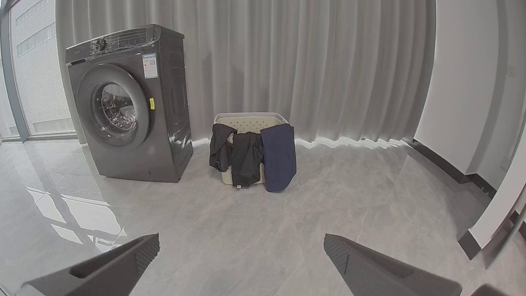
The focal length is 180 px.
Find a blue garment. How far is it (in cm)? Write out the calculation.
Pixel: (278, 144)
Endpoints: (276, 125), (281, 190)
Apparent span = √((281 - 276)² + (190 - 125)²) = 65 px
Physical span ≈ 33.6 cm
Depth = focal length · physical span / apparent span = 180 · 33.6 / 65 = 93.0 cm
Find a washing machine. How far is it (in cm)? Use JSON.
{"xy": [128, 82], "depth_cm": 72.2}
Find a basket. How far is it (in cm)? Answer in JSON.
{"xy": [247, 122], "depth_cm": 108.6}
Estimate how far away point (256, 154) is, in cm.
84.6
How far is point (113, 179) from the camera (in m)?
1.030
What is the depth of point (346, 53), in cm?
114.0
